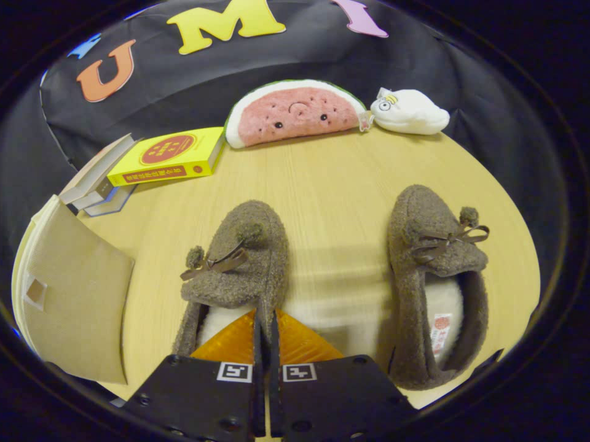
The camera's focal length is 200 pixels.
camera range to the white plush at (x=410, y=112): 30.3 cm
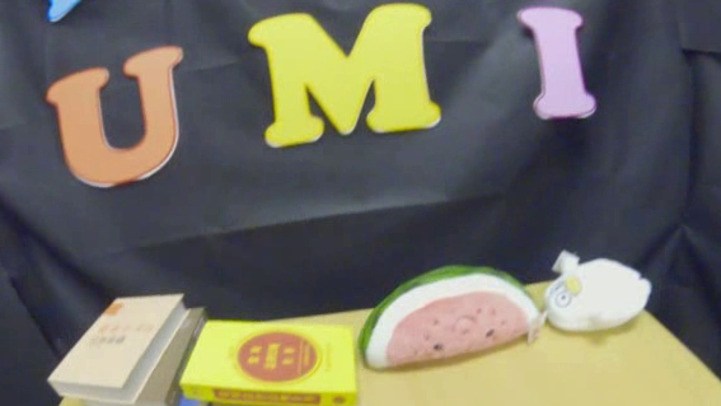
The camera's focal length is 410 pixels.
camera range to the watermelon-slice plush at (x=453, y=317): 58.8 cm
